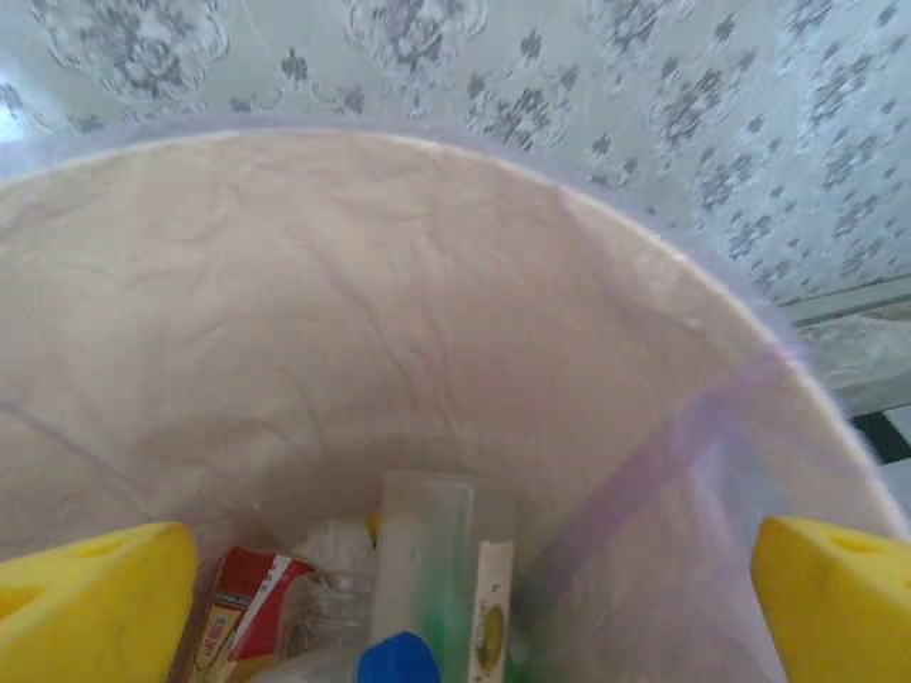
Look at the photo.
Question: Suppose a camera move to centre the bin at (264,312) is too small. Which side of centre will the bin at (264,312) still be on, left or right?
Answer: Left

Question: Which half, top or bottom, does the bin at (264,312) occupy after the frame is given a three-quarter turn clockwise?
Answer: Bottom

